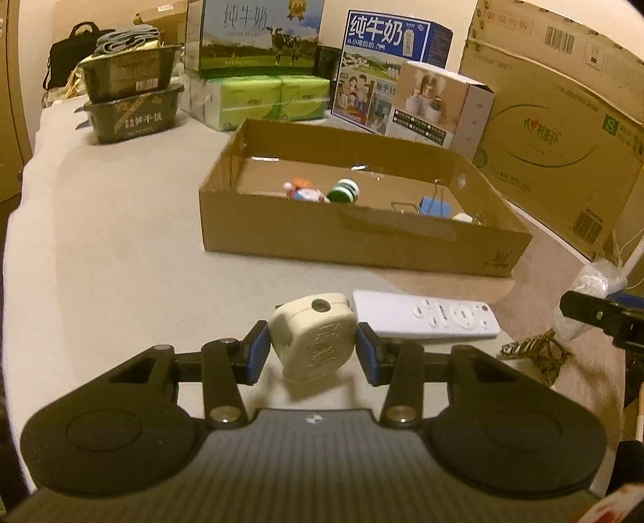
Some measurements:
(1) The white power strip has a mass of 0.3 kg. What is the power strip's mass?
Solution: The power strip's mass is 0.3 kg.
(2) How far back from the lens is the shallow brown cardboard tray near column 354, row 237? Answer in a sentence.
Solution: I'd estimate 0.252 meters.
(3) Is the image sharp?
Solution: The image is mostly sharp, with the gripper and the table items clearly visible.
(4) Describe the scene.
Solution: A black gripper holds a cream-coloured object above a table with a pale covering. Behind it are a white power strip and an open cardboard box with a few small items inside. Printed cartons, green packages and stacked dark containers stand at the back.
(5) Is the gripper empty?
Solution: No, it's holding something.
